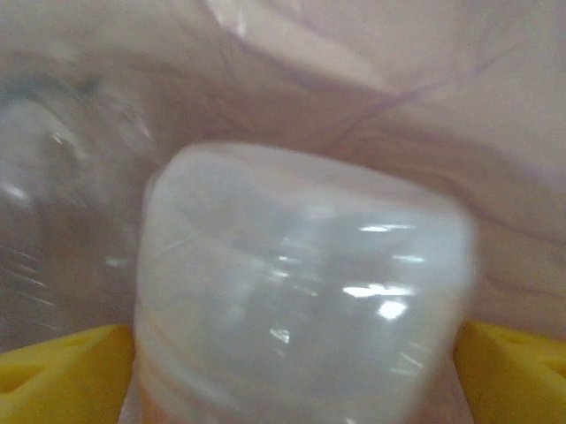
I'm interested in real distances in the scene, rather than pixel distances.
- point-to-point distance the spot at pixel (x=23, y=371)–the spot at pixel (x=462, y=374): 0.10 m
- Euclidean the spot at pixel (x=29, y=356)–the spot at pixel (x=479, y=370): 0.10 m
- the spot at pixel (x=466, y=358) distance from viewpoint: 0.09 m
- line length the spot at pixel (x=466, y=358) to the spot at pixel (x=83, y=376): 0.09 m
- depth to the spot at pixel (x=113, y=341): 0.08 m
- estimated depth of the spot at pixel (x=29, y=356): 0.07 m
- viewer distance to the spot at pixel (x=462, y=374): 0.09 m
